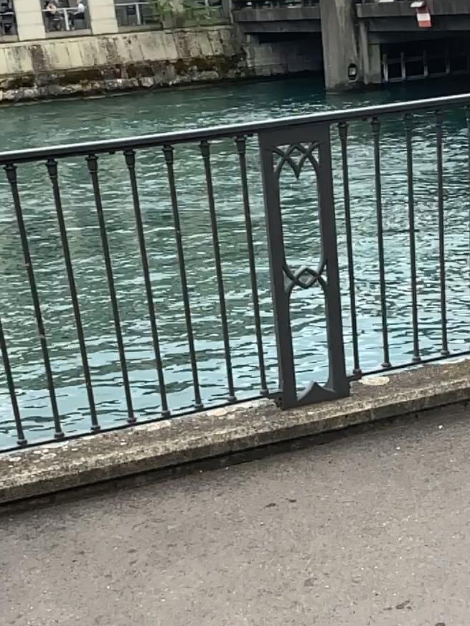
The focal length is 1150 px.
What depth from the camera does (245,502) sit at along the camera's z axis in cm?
368

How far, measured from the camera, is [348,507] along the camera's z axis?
3.56 m

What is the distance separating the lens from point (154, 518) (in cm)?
363

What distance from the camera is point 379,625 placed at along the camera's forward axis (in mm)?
2850

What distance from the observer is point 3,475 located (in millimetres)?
3866

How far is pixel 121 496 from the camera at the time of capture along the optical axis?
3.83 metres

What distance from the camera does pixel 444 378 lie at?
449 cm
